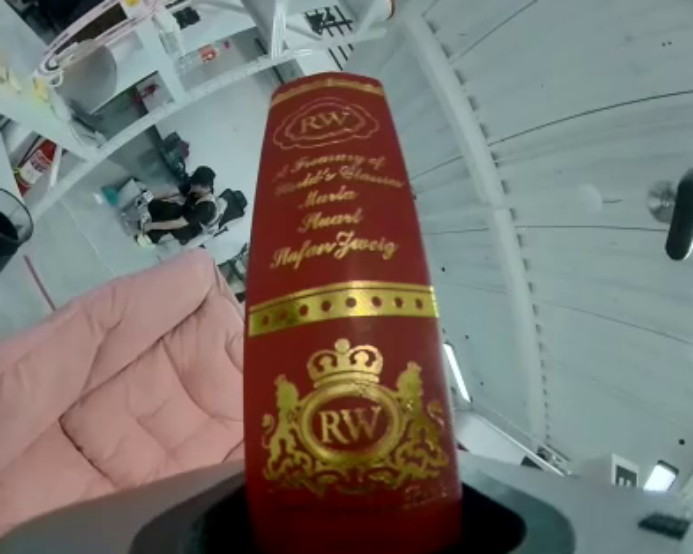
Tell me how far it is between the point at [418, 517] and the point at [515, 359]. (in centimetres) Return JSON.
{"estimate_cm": 368.0}
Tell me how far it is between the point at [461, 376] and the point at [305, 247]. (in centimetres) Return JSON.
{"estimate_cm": 470.3}
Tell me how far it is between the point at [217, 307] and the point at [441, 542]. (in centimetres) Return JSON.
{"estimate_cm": 69.1}
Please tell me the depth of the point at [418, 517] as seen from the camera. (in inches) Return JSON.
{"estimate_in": 2.2}
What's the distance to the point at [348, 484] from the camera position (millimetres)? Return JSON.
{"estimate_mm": 59}
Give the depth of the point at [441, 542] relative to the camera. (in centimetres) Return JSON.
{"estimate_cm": 5.4}
